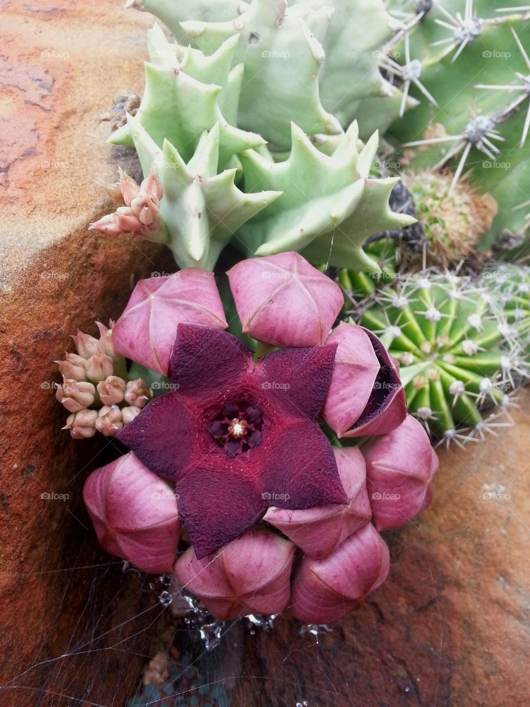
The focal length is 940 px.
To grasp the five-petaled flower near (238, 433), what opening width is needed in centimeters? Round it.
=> Maybe 4 cm.
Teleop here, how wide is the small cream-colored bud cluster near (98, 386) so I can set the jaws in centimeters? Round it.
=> Roughly 2 cm.
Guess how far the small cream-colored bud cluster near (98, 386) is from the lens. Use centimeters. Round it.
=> It's roughly 21 cm from the lens.
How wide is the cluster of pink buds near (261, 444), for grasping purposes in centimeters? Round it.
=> roughly 8 cm
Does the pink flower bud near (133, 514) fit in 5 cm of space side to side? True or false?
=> True.
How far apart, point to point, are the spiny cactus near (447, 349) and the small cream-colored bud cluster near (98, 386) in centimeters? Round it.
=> It's about 10 cm.
